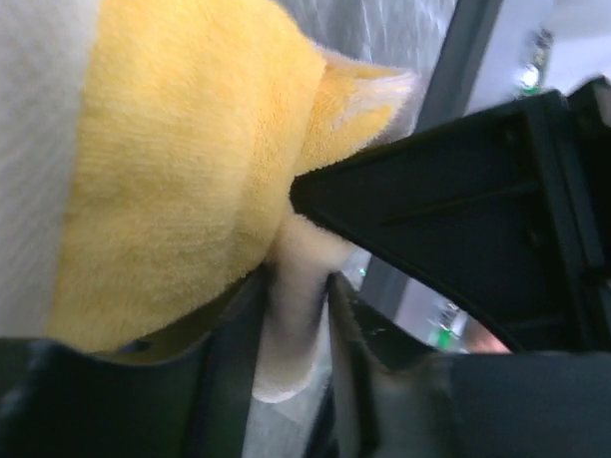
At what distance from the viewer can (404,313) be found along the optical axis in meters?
0.425

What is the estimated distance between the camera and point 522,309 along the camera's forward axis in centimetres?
11.5

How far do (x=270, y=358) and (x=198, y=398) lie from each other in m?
0.084

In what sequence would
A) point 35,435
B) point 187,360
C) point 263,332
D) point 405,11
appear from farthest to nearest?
point 405,11 → point 263,332 → point 187,360 → point 35,435

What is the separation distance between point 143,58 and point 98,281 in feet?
0.168

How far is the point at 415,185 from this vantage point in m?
0.123

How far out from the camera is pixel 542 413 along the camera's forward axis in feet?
0.099

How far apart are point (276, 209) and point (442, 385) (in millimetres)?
104

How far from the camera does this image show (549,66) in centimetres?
76.9

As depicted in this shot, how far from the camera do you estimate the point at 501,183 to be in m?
0.114

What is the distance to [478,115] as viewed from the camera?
108 millimetres

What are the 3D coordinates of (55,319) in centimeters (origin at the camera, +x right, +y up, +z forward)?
(-5.7, -2.1, 8.8)

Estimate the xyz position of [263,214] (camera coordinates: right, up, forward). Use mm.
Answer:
(-14, 5, 127)

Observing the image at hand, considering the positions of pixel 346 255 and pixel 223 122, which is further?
pixel 346 255

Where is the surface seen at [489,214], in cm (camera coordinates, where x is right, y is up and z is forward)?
(5.5, 0.4, 11.6)

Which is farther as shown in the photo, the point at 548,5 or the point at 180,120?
the point at 548,5

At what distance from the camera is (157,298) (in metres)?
0.104

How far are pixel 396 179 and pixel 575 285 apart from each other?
0.058 meters

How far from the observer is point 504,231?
115 millimetres

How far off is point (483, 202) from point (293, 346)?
0.273ft

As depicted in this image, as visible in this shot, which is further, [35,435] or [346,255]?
[346,255]

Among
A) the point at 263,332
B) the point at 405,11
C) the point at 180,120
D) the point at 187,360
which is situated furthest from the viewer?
the point at 405,11

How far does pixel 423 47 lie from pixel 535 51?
60.6cm
